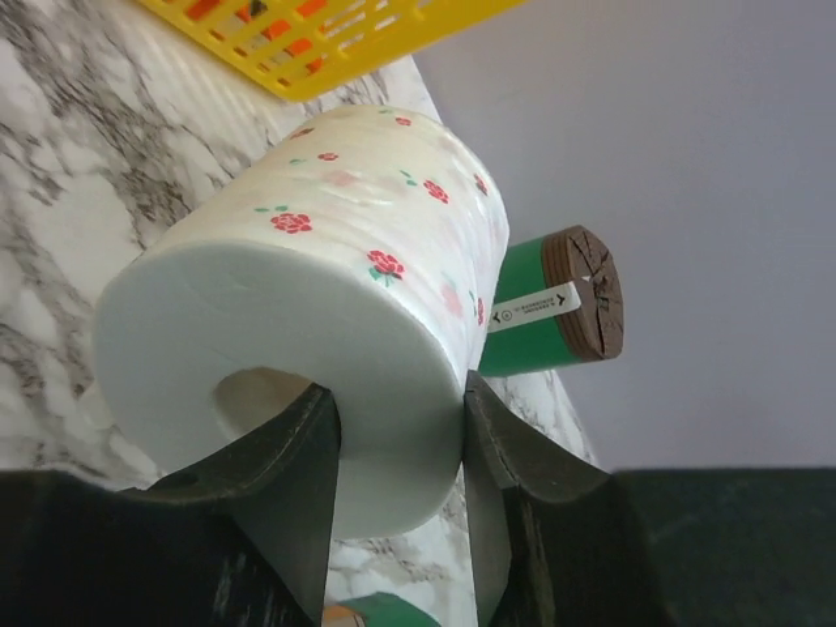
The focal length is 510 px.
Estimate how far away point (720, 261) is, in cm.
45.2
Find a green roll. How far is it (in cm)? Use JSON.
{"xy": [555, 316], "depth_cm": 37.1}
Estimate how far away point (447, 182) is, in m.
0.17
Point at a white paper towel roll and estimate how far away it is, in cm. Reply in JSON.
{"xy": [337, 268], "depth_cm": 10.9}
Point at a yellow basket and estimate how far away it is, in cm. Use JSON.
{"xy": [301, 48], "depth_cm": 27.7}
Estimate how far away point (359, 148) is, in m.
0.16
